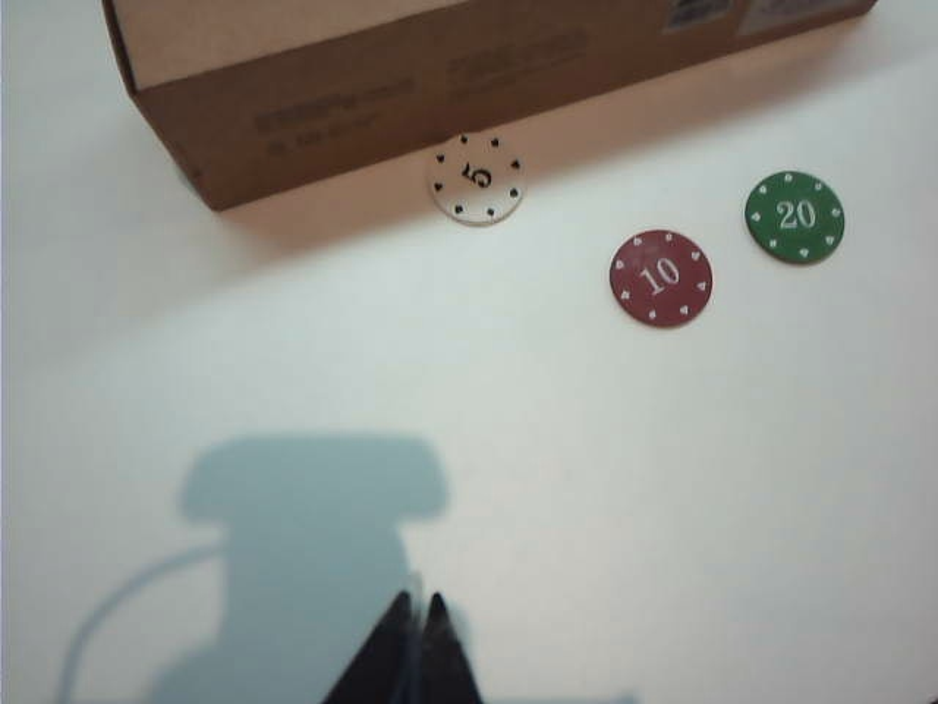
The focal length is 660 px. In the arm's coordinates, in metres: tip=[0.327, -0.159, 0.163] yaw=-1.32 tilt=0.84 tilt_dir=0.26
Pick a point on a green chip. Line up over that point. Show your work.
Green chip: pixel (793, 219)
Spot straight below the gripper: (453, 600)
Offset right in the image ≈ 0.130 m
Offset up in the image ≈ 0.144 m
Image right, in the arm's axes = (cos(yaw), sin(yaw)) = (cos(-1.32), sin(-1.32)) = (0.248, -0.969)
Image up, in the arm's axes = (-sin(yaw), cos(yaw)) = (0.969, 0.248)
Move = offset right × image right + offset up × image up = 0.130 × (0.248, -0.969) + 0.144 × (0.969, 0.248) = (0.172, -0.090) m
Goal = tip + move = (0.327, -0.159) + (0.172, -0.090) = (0.499, -0.249) m
Length of the move = √(0.172² + (-0.090)²) = 0.194 m
Lined up before the move (within 0.02 m)? 0.194 ≥ 0.02, so no
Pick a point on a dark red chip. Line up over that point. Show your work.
Dark red chip: pixel (663, 277)
Spot straight below the gripper: (453, 600)
Offset right in the image ≈ 0.077 m
Offset up in the image ≈ 0.118 m
Image right, in the arm's axes = (cos(yaw), sin(yaw)) = (cos(-1.32), sin(-1.32)) = (0.248, -0.969)
Image up, in the arm's axes = (-sin(yaw), cos(yaw)) = (0.969, 0.248)
Move = offset right × image right + offset up × image up = 0.077 × (0.248, -0.969) + 0.118 × (0.969, 0.248) = (0.133, -0.045) m
Goal = tip + move = (0.327, -0.159) + (0.133, -0.045) = (0.460, -0.204) m
Length of the move = √(0.133² + (-0.045)²) = 0.140 m
Lined up before the move (within 0.02 m)? 0.140 ≥ 0.02, so no
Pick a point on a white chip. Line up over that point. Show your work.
White chip: pixel (475, 179)
Spot straight below the gripper: (453, 600)
Offset right in the image ≈ 0.003 m
Offset up in the image ≈ 0.154 m
Image right, in the arm's axes = (cos(yaw), sin(yaw)) = (cos(-1.32), sin(-1.32)) = (0.248, -0.969)
Image up, in the arm's axes = (-sin(yaw), cos(yaw)) = (0.969, 0.248)
Move = offset right × image right + offset up × image up = 0.003 × (0.248, -0.969) + 0.154 × (0.969, 0.248) = (0.150, 0.035) m
Goal = tip + move = (0.327, -0.159) + (0.150, 0.035) = (0.477, -0.124) m
Length of the move = √(0.150² + 0.035²) = 0.154 m
Lined up before the move (within 0.02 m)? 0.154 ≥ 0.02, so no
